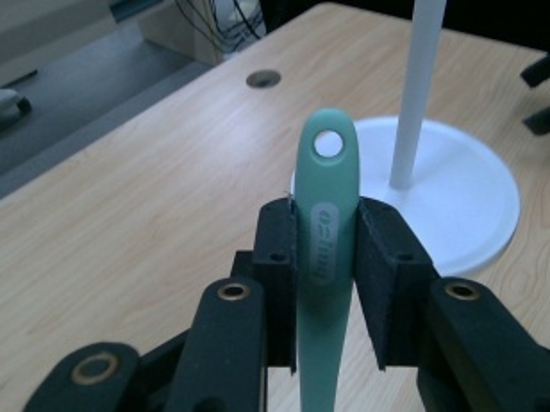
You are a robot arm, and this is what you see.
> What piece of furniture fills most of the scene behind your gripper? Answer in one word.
Table
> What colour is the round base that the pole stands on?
The round base is white.
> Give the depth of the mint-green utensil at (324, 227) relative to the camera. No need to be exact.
11 centimeters
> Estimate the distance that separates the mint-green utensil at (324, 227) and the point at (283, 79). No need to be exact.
46 centimeters
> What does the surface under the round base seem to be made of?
It seems to be made of light wood or a wood-look laminate.
